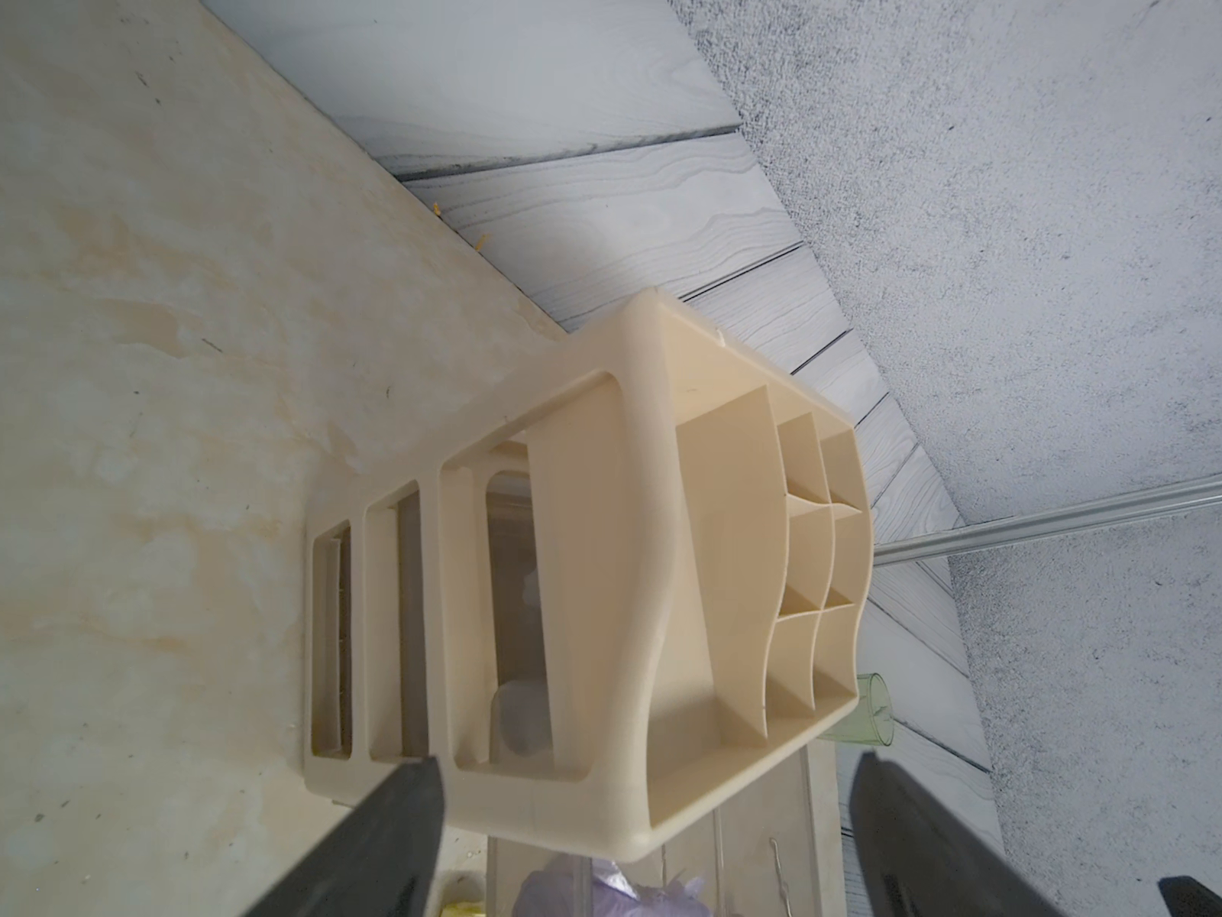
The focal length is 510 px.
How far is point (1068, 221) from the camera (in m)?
0.442
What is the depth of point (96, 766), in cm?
23.8
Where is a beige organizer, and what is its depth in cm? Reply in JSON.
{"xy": [618, 536], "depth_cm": 16.1}
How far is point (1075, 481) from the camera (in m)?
0.741
